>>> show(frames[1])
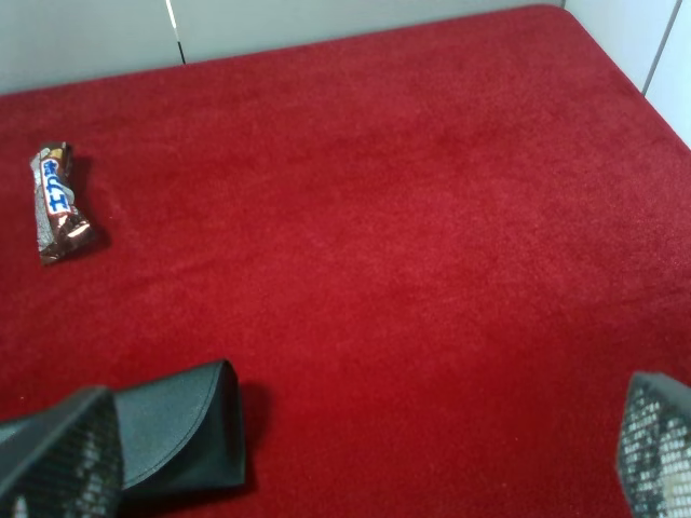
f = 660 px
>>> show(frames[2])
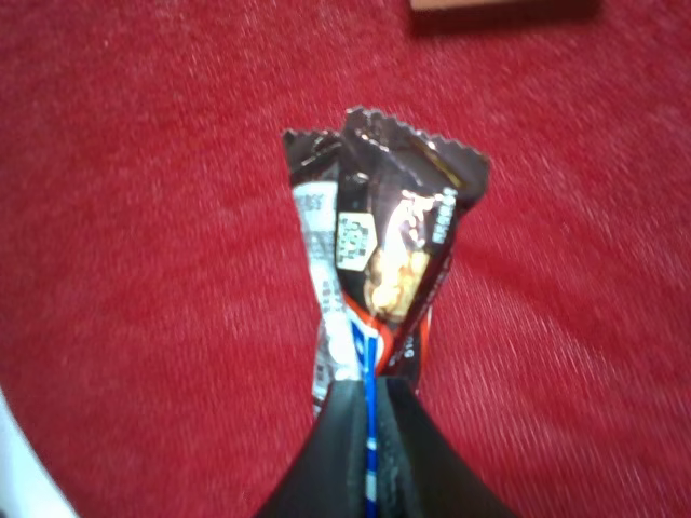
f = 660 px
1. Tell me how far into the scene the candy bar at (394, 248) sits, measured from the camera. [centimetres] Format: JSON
{"value_cm": 11.5}
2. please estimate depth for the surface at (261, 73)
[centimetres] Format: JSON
{"value_cm": 23.9}
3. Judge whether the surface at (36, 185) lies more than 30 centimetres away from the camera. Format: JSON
{"value": false}
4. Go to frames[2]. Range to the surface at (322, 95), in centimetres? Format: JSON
{"value_cm": 23.7}
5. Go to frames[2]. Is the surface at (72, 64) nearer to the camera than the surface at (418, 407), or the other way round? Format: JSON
{"value": "surface at (418, 407)"}
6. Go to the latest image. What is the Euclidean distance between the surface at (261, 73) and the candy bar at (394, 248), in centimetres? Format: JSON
{"value_cm": 14.6}
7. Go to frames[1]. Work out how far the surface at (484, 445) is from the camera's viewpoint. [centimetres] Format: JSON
{"value_cm": 39.0}
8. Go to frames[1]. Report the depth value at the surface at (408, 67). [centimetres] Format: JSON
{"value_cm": 62.9}
